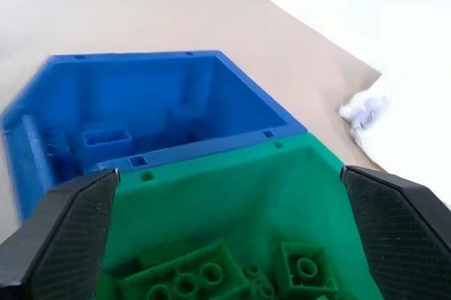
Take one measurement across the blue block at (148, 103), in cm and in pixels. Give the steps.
True size ≈ 17.5 cm
Opposite edges: (5, 148), (244, 73)
Apparent size = √((244 - 5)² + (148 - 73)²) = 250 px
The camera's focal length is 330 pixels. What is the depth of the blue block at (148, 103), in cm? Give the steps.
Depth = focal length × true size / apparent size = 330 × 17.5 / 250 = 23.1 cm
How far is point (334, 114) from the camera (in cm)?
40.9
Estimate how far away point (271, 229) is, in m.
0.232
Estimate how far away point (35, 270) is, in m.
0.056
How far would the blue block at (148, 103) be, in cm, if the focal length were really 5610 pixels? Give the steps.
Depth = focal length × true size / apparent size = 5610 × 17.5 / 250 = 392.7 cm
